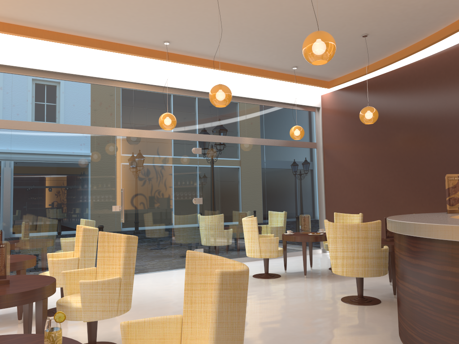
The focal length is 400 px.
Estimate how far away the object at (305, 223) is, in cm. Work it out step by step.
Edge pixels: (305, 214), (305, 232)
Actual size ≈ 30.6 cm
Apparent size = 232 - 214 = 18 px
Distance from the camera = focal length * actual size / apparent size = 400 * 30.6 / 18 = 680.0 cm
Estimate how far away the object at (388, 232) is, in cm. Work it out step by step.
Edge pixels: (386, 217), (387, 239)
Actual size ≈ 29.6 cm
Apparent size = sqrt((387 - 386)^2 + (239 - 217)^2) = 22 px
Distance from the camera = focal length * actual size / apparent size = 400 * 29.6 / 22 = 538.2 cm
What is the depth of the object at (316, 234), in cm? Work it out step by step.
Edge pixels: (308, 234), (323, 233)
Actual size ≈ 25.8 cm
Apparent size = sqrt((323 - 308)^2 + (234 - 233)^2) = 15 px
Distance from the camera = focal length * actual size / apparent size = 400 * 25.8 / 15 = 688.0 cm
